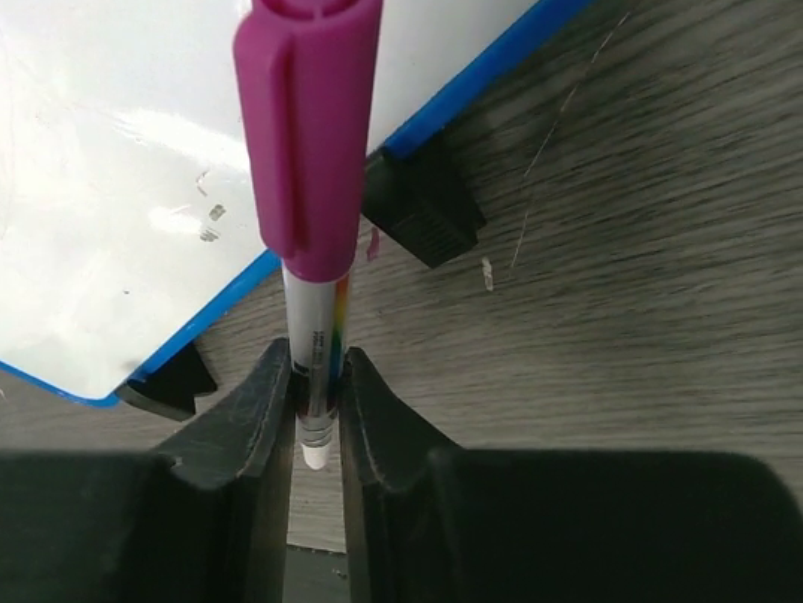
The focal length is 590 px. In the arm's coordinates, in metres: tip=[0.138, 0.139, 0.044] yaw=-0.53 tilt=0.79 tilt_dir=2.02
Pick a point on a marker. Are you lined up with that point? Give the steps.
Marker: at (306, 39)
Spot straight below the gripper: (393, 310)
Offset right in the image ≈ 0.047 m (as if seen from straight overhead; perspective puts the point's pixel left of the landing spot)
Offset up in the image ≈ 0.080 m
Image right, in the arm's axes = (cos(yaw), sin(yaw)) = (cos(-0.53), sin(-0.53)) = (0.863, -0.506)
Image up, in the arm's axes = (-sin(yaw), cos(yaw)) = (0.506, 0.863)
Move = offset right × image right + offset up × image up = 0.047 × (0.863, -0.506) + 0.080 × (0.506, 0.863) = (0.081, 0.045) m
Target = tip + move = (0.138, 0.139) + (0.081, 0.045) = (0.219, 0.184) m
Distance to move = √(0.081² + 0.045²) = 0.093 m
Lined up (within 0.02 m)? 0.093 ≥ 0.02, so no
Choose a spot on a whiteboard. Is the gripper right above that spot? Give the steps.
Whiteboard: at (51, 211)
Spot straight below the gripper: (393, 310)
Offset right in the image ≈ -0.074 m
Offset up in the image ≈ 0.030 m
Image right, in the arm's axes = (cos(yaw), sin(yaw)) = (cos(-0.53), sin(-0.53)) = (0.863, -0.506)
Image up, in the arm's axes = (-sin(yaw), cos(yaw)) = (0.506, 0.863)
Move = offset right × image right + offset up × image up = -0.074 × (0.863, -0.506) + 0.030 × (0.506, 0.863) = (-0.049, 0.063) m
Target = tip + move = (0.138, 0.139) + (-0.049, 0.063) = (0.089, 0.202) m
Distance to move = √((-0.049)² + 0.063²) = 0.080 m
Lined up (within 0.02 m)? 0.080 ≥ 0.02, so no
